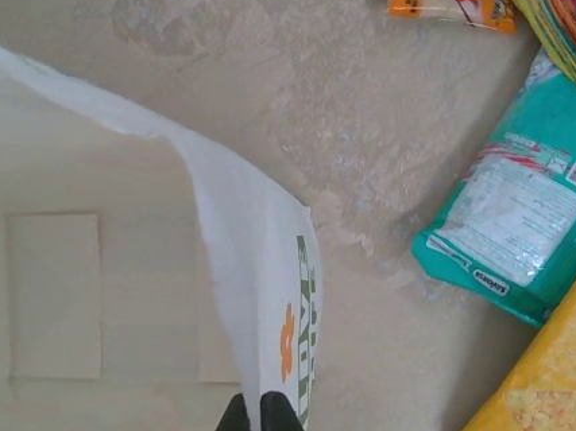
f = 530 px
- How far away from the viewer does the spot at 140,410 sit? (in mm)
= 335
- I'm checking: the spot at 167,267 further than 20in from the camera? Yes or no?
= no
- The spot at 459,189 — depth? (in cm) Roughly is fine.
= 31
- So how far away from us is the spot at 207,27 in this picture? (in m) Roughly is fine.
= 0.34
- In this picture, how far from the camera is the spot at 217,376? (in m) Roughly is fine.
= 0.33
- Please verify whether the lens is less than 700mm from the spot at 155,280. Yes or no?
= yes
